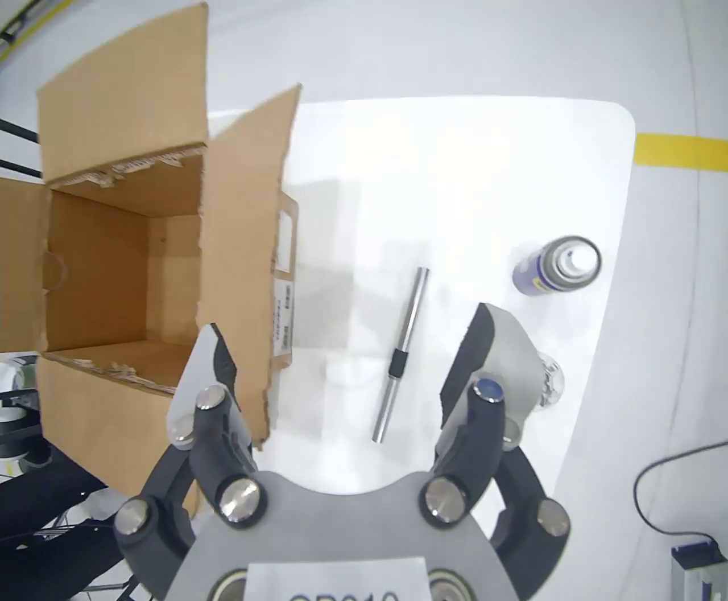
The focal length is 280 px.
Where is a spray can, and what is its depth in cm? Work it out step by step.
Pixel: (558, 267)
Edges: (548, 242), (565, 292)
Size in the image = sqrt((565 - 548)^2 + (292 - 242)^2) = 53 px
Real size ≈ 4.1 cm
Depth = focal length * real size / size in the image = 280 * 4.1 / 53 = 21.7 cm
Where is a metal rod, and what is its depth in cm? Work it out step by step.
Pixel: (407, 335)
Edges: (378, 442), (422, 267)
Size in the image = sqrt((422 - 378)^2 + (442 - 267)^2) = 180 px
Real size ≈ 22.6 cm
Depth = focal length * real size / size in the image = 280 * 22.6 / 180 = 35.2 cm
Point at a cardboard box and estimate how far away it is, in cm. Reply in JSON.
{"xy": [130, 250], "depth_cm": 45.2}
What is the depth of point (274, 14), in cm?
111.4
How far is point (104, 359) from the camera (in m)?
0.355
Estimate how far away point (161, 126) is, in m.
0.244
